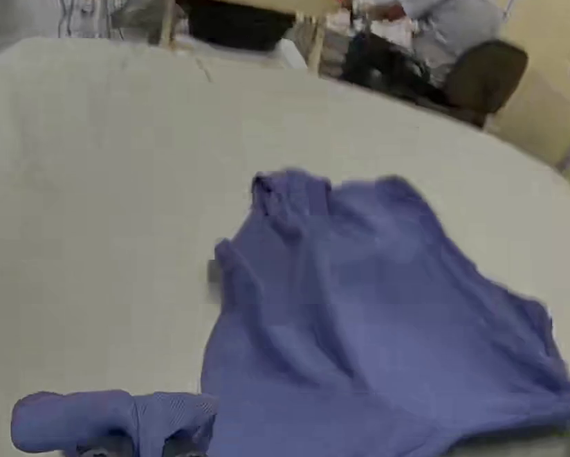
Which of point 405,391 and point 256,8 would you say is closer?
point 405,391

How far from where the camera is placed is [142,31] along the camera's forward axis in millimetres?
1693

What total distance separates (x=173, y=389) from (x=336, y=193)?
0.34m

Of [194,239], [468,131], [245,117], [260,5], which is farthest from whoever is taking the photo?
[468,131]

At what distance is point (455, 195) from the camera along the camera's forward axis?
739mm

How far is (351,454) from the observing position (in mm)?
281

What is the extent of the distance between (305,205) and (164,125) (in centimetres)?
26.5

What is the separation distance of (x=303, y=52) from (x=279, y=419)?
134.6 centimetres

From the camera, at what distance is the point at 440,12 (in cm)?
150.6

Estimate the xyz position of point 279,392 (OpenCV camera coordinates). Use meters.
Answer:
(0.001, 0.132, 0.306)

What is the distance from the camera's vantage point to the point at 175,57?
0.88 meters

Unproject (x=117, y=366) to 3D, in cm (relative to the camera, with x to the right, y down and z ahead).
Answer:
(-12.7, 10.9, 27.5)

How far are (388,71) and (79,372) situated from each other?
190.5 cm

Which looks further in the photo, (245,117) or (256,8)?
(256,8)

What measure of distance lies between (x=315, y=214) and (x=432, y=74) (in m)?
1.46

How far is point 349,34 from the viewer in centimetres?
195.1

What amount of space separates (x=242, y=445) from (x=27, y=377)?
0.571ft

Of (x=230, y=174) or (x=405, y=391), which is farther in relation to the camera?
(x=230, y=174)

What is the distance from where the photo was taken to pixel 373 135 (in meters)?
0.82

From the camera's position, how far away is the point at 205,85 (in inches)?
30.08

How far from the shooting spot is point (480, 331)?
17.26 inches

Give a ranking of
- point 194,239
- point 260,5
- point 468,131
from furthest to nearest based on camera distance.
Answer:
point 468,131 > point 260,5 > point 194,239

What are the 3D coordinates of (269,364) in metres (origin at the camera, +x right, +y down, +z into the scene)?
(-0.009, 0.114, 0.323)
